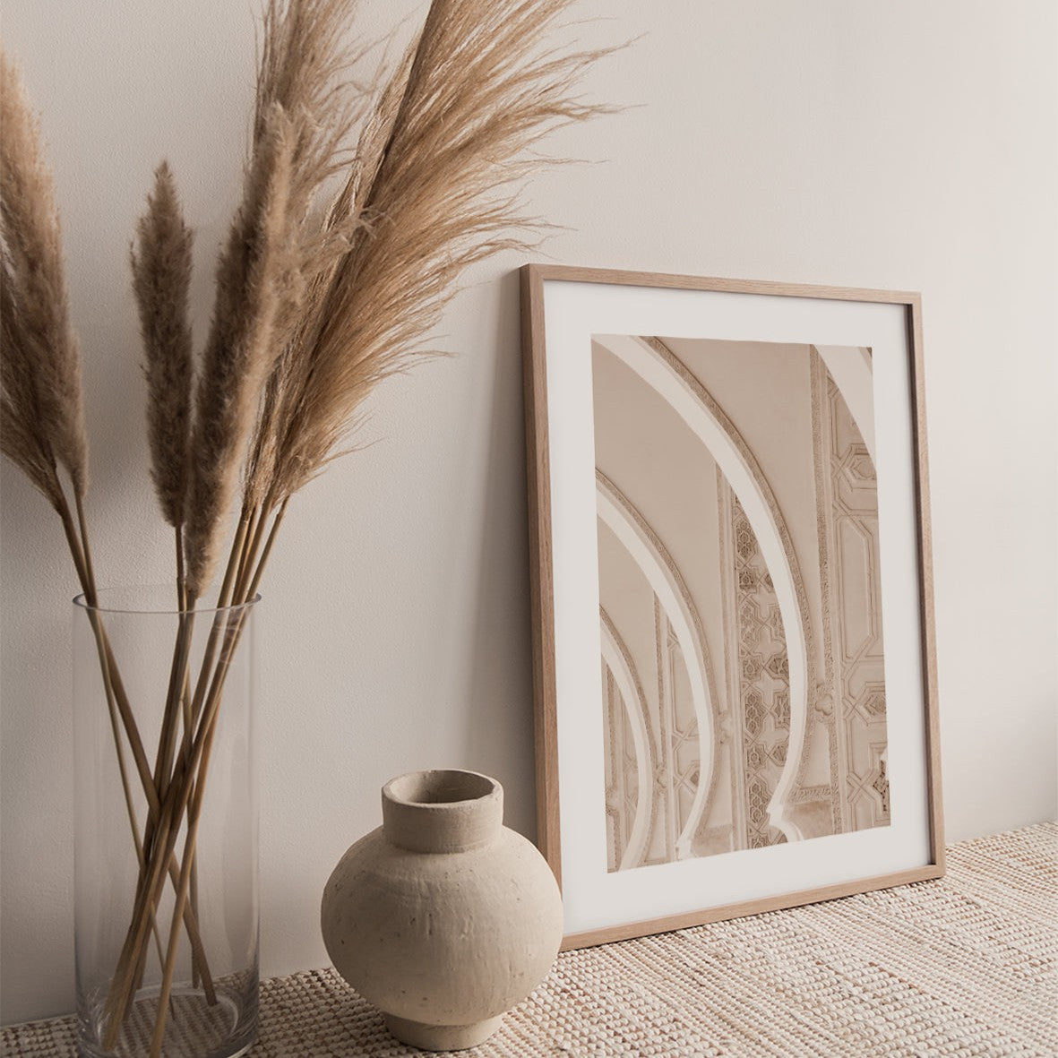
Judging by the image, how wide do you think the matte stone vase near column 442, row 911 is?
About 153 millimeters across.
Kindly provide the distance between the fluffy beige plume near column 239, row 344 and the vase rim near column 147, row 606.
Close to 207 millimeters.
Give the true size of the vase rim near column 147, row 606 along its longest axis.
119 millimeters.
